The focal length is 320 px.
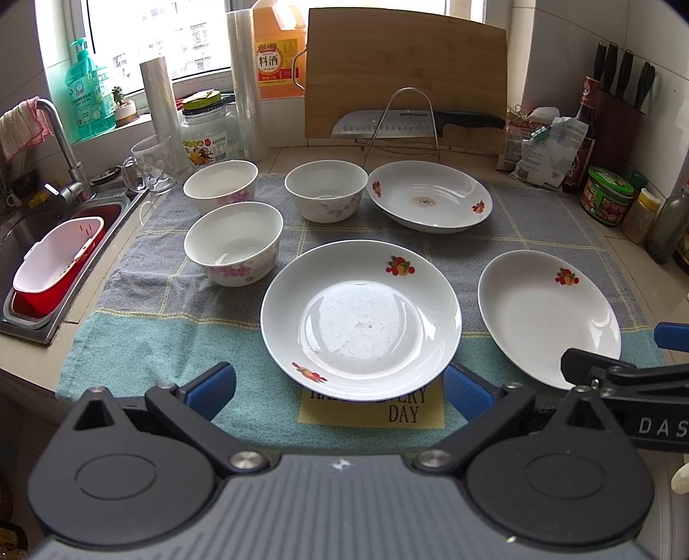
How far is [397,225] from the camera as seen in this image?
1.328 feet

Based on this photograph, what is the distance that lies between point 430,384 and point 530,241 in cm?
27.3

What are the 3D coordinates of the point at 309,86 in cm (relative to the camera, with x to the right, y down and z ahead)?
(-5.4, -32.8, 45.0)

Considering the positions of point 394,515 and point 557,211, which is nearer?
point 394,515

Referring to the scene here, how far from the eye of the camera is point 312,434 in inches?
9.02

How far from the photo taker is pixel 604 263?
361 millimetres

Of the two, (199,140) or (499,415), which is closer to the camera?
(499,415)

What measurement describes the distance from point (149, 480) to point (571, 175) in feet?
2.255

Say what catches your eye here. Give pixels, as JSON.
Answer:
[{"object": "sink", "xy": [25, 240]}]

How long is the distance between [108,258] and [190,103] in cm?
28.7

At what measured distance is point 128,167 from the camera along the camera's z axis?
44.3cm

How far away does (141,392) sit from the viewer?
0.246 meters

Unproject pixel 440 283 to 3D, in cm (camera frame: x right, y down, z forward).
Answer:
(9.4, -0.3, 29.9)

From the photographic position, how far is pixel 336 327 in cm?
29.3

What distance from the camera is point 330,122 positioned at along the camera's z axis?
0.476 meters

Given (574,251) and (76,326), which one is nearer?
(76,326)

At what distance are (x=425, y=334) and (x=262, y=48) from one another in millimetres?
549

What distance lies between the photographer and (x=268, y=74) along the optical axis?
48.7cm
